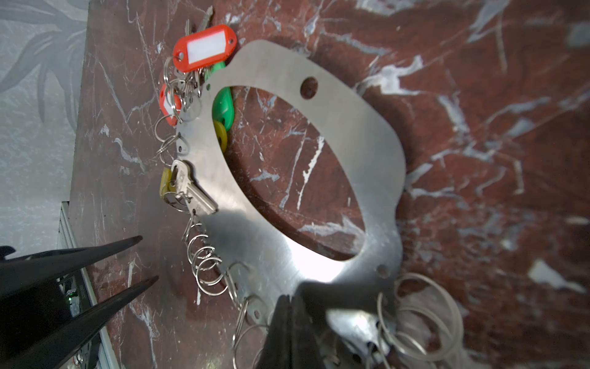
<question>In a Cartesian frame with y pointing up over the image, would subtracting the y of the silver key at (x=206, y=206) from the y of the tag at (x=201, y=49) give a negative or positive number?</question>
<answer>Positive.</answer>
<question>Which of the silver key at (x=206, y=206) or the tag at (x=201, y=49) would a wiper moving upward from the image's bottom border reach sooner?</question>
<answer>The silver key.</answer>
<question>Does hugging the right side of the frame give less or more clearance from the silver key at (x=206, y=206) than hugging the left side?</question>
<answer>More.</answer>
